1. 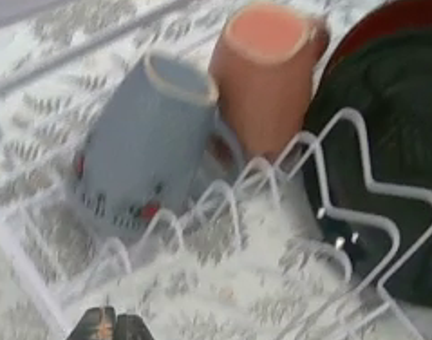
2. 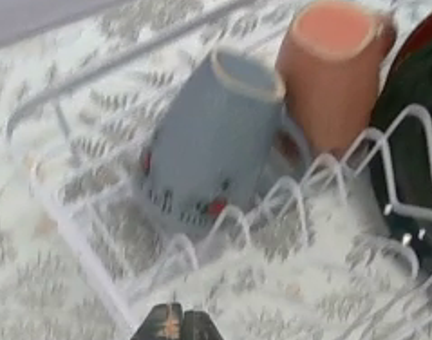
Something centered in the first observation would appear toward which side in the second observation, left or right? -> right
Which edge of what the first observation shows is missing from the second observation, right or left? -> right
